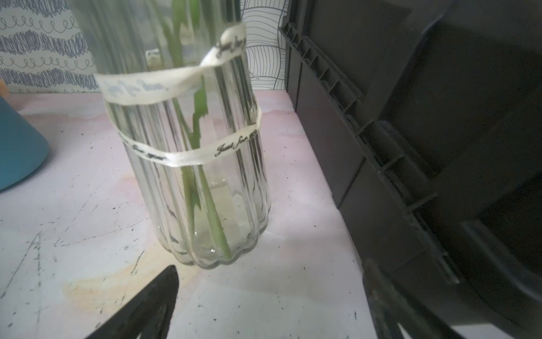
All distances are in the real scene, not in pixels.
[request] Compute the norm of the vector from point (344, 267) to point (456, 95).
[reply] 5.8 inches
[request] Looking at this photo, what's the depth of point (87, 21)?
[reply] 2.4 inches
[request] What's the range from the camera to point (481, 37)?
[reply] 3.0 inches
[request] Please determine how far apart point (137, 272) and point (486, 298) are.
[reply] 8.6 inches
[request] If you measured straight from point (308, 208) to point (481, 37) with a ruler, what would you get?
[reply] 6.7 inches
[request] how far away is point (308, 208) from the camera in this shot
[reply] 8.4 inches
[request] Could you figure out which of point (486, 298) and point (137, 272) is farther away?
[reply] Point (137, 272)
